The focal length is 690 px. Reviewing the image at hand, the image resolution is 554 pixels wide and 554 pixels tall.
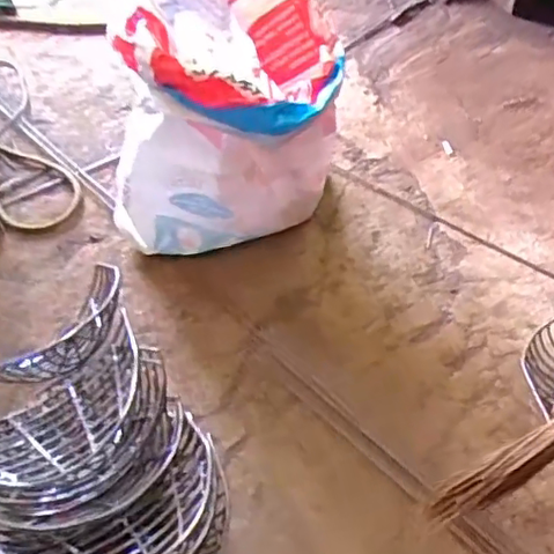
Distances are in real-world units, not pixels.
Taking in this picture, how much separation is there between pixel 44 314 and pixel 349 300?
51.5 centimetres

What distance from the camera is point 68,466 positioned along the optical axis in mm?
911

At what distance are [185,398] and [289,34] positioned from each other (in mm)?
588

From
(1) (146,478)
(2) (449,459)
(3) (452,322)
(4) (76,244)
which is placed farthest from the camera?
(4) (76,244)

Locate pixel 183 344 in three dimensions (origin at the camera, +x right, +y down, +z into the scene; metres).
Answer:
(-0.155, 0.112, 1.153)

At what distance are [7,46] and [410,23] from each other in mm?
897

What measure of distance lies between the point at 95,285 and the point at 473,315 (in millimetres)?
650

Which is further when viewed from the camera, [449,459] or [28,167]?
[28,167]

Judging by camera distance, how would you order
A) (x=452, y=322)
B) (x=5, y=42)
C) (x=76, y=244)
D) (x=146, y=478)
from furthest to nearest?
1. (x=5, y=42)
2. (x=76, y=244)
3. (x=452, y=322)
4. (x=146, y=478)

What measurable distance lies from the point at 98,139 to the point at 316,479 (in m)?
0.80

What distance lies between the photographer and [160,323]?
46.60 inches

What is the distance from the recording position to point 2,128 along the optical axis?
4.533 feet

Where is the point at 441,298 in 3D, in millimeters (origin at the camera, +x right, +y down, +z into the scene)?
(285, 38, 1179)

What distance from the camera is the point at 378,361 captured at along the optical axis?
1.10 metres

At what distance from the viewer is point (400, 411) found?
41.56 inches

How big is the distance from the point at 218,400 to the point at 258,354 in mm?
98

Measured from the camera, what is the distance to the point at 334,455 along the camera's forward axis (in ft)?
3.33

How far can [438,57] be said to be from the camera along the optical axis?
154.3cm

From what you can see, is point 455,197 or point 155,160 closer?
point 155,160

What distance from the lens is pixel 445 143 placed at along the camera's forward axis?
1.40 m

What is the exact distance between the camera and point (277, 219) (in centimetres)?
122.2

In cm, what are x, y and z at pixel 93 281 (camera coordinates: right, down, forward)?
(-31.7, 0.9, 121.4)

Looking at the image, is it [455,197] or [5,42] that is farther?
[5,42]
